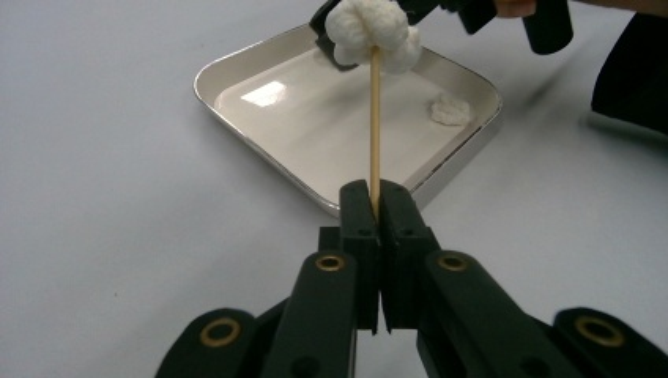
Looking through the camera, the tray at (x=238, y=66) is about 22.5 centimeters away.
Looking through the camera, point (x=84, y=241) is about 15.1 centimeters away.
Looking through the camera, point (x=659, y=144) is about 22.4 centimeters away.
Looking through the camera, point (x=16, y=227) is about 15.3 centimeters away.
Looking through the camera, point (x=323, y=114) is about 21.6 centimeters away.
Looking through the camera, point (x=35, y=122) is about 19.6 centimeters away.
